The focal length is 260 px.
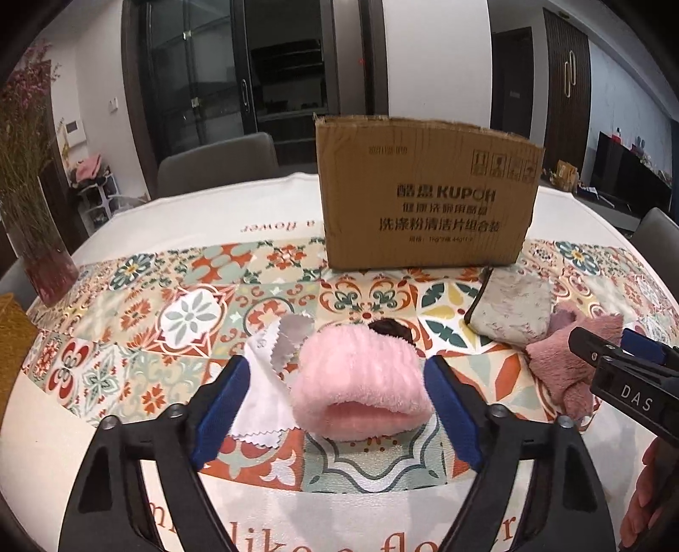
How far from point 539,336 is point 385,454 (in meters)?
0.153

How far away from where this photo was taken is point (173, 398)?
0.173m

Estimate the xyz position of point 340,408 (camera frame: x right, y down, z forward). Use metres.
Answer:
(0.003, 0.069, 0.140)

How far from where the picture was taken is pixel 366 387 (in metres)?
0.115

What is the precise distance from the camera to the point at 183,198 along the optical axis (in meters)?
0.563

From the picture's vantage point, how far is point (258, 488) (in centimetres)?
12.4

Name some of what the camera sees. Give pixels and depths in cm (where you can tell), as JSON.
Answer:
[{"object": "table", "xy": [263, 212], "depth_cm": 42.1}, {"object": "fluffy light pink band", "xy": [361, 387]}, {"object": "white cloth", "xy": [259, 391], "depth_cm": 17.1}, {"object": "woven basket", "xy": [11, 336]}, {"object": "brown cardboard box", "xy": [429, 195], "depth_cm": 21.7}]

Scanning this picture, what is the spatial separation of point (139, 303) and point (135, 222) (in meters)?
0.395

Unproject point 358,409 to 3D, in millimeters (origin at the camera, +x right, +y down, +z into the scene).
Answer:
(13, 70, 141)

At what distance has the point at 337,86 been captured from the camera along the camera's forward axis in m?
1.187

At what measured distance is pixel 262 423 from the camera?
0.522 ft

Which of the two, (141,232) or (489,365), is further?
(141,232)

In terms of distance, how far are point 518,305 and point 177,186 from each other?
78.7 cm

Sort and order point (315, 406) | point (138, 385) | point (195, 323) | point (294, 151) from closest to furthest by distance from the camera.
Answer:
point (315, 406), point (138, 385), point (195, 323), point (294, 151)

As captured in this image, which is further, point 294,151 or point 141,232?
point 294,151

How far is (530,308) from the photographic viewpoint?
18.8cm

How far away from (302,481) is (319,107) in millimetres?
3399

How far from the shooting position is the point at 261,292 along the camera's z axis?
0.266 metres
